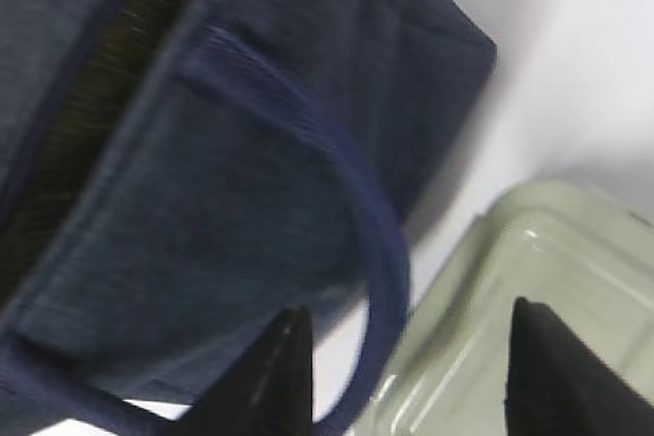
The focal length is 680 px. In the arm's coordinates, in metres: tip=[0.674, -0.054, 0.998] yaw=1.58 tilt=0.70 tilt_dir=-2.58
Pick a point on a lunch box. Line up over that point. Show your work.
Lunch box: at (578, 277)
Spot straight below the gripper: (586, 326)
Error right in the image ≈ 0.006 m
Error up in the image ≈ 0.021 m
Image right, in the arm's axes = (cos(yaw), sin(yaw)) = (cos(1.58), sin(1.58)) = (-0.009, 1.000)
Image up, in the arm's axes = (-sin(yaw), cos(yaw)) = (-1.000, -0.009)
Move = error right * image right + error up * image up = 0.006 * (-0.009, 1.000) + 0.021 * (-1.000, -0.009) = (-0.021, 0.006) m
Target = tip + move = (0.674, -0.054) + (-0.021, 0.006) = (0.653, -0.048) m
Distance to move = sqrt((-0.021)^2 + 0.006^2) = 0.022 m
Already lined up (within 0.02 m)? 0.022 >= 0.02, so no
